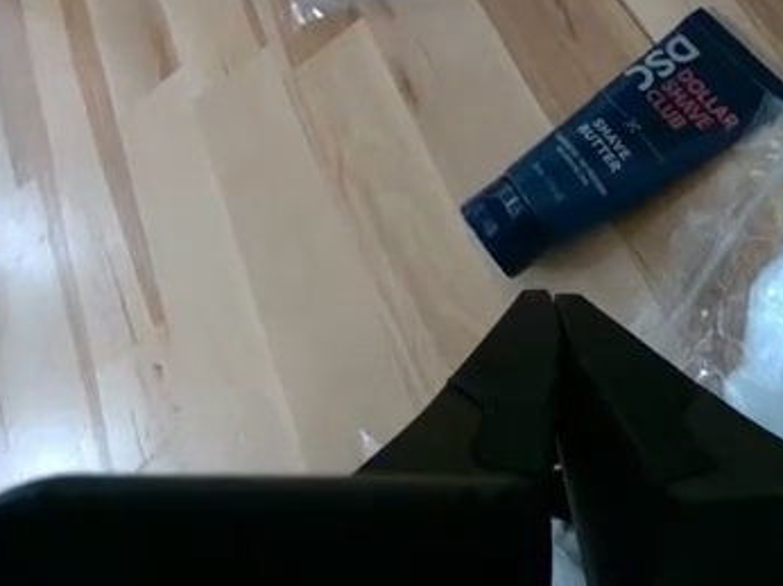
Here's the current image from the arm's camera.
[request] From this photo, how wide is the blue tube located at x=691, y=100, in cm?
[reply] ~3.5 centimetres
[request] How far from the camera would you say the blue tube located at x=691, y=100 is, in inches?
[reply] ~8.8 inches
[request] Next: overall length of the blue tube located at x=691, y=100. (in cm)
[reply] ~10.0 centimetres
